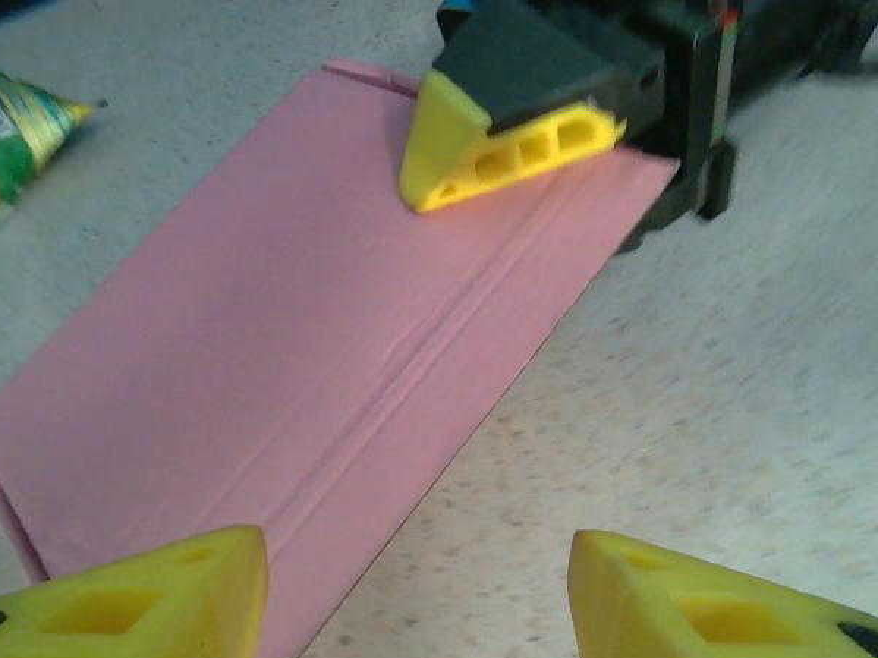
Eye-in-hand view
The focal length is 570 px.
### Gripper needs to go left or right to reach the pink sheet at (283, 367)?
Left!

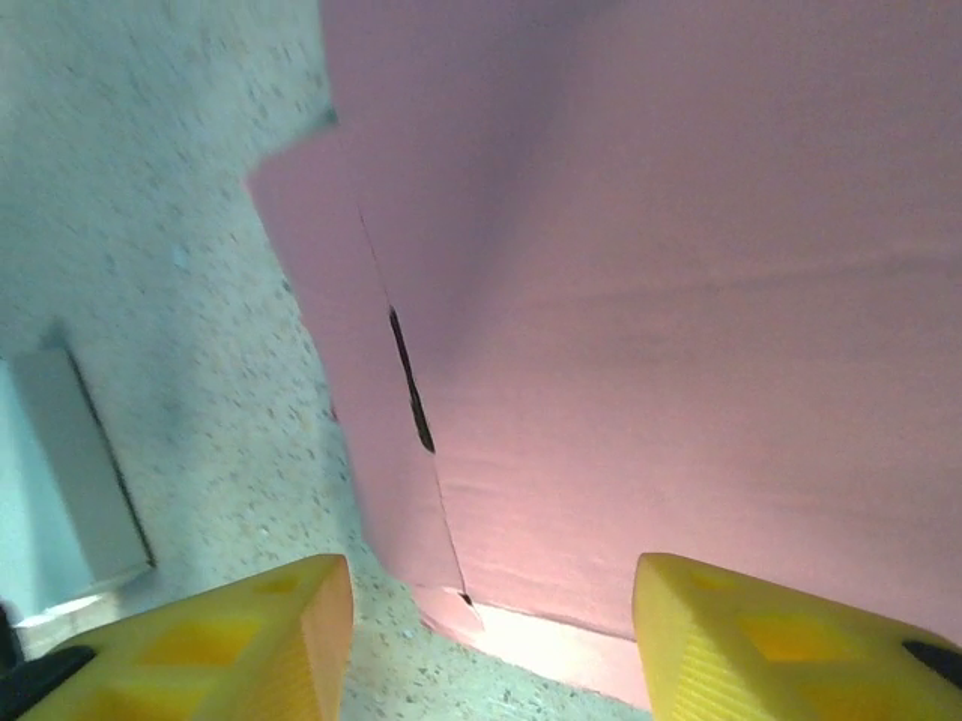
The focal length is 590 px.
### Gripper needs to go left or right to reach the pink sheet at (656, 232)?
Right!

